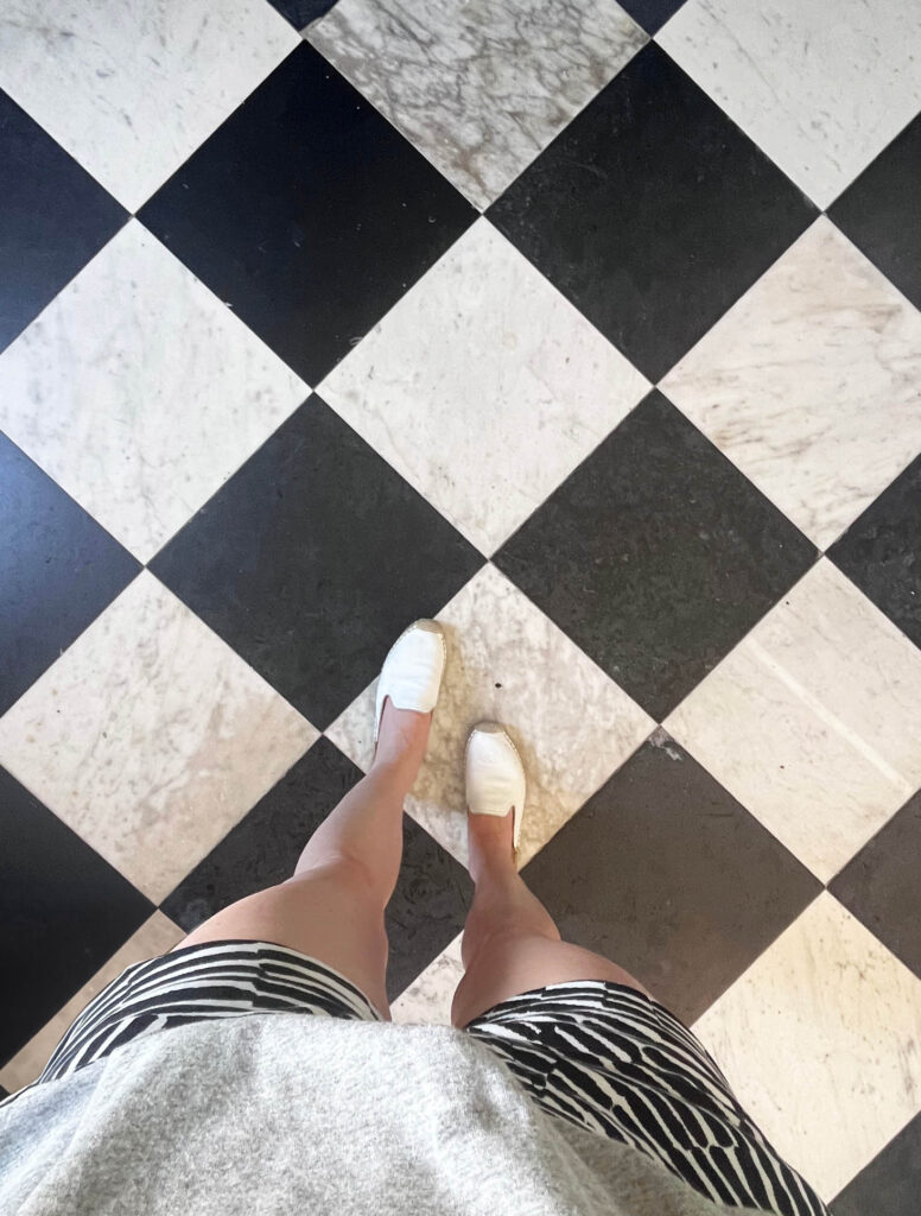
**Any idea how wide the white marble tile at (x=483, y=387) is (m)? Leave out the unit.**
0.44

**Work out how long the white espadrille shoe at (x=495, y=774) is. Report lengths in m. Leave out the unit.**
0.22

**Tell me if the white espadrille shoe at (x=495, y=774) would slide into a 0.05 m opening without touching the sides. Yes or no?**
No.

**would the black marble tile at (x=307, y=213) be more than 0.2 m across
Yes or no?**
Yes.

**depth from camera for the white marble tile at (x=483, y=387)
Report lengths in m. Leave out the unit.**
1.79

